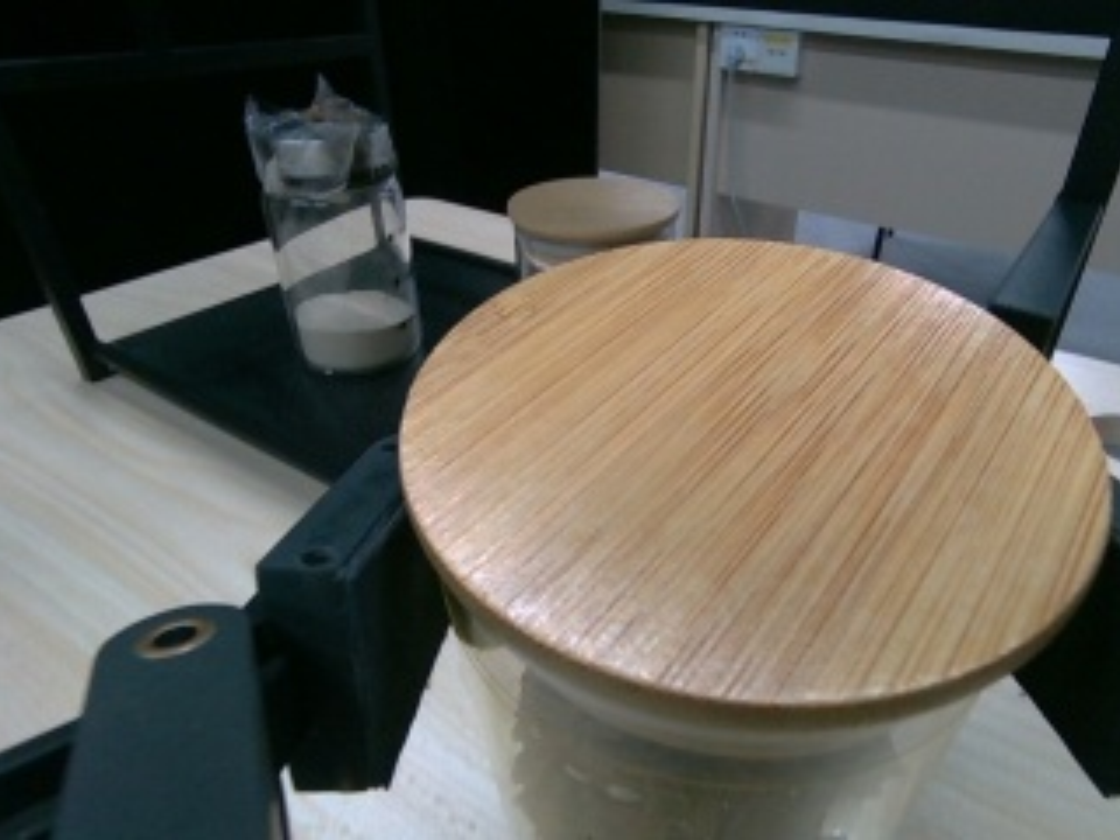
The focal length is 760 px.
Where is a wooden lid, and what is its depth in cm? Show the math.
Location: (757, 481)
Edges: (407, 484), (1107, 484)
Apparent span = 1107 - 407 = 700 px
Real span ~ 5.4 cm
Distance from the camera = focal length * real span / apparent span = 760 * 5.4 / 700 = 5.9 cm
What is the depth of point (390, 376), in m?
0.356
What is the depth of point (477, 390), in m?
0.067
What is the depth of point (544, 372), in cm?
6.9
